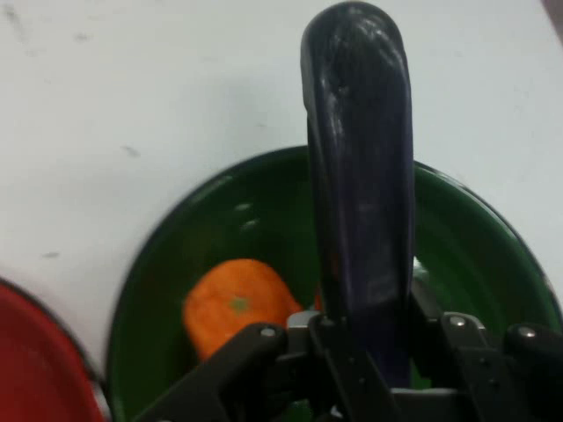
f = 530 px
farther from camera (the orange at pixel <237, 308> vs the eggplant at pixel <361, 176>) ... The orange
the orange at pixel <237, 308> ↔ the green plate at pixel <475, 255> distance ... 13.1 centimeters
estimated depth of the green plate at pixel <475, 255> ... 28.4 centimeters
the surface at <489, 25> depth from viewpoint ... 35.7 centimeters
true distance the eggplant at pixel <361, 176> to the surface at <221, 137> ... 19.4 centimeters
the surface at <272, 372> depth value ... 13.0 centimeters
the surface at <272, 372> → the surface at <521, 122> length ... 26.4 centimeters
